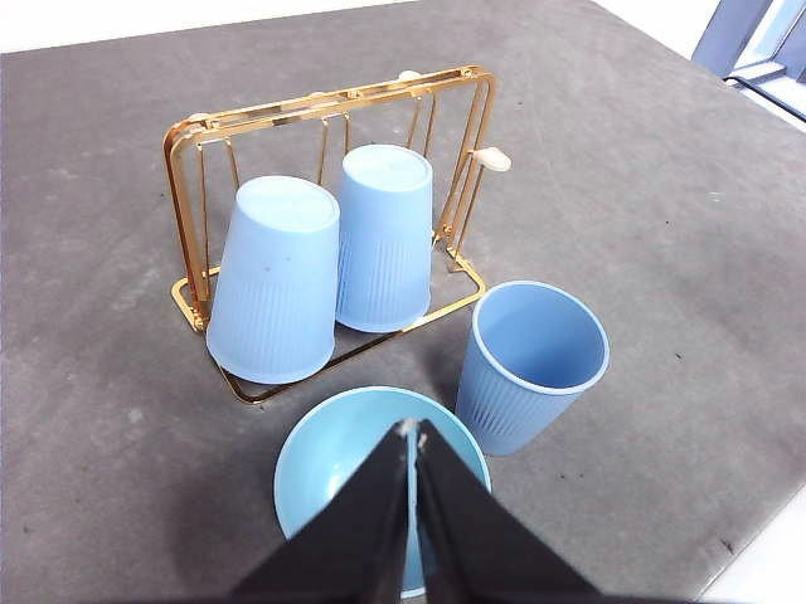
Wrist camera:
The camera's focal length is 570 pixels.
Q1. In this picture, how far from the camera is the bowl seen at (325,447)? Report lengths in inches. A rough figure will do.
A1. 14 in

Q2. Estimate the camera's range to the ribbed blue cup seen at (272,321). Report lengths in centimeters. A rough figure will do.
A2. 33 cm

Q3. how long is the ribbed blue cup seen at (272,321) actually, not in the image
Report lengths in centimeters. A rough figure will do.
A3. 12 cm

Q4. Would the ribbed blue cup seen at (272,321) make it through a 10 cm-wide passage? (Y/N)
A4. Y

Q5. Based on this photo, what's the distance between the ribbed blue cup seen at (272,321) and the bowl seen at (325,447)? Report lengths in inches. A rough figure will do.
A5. 3 in

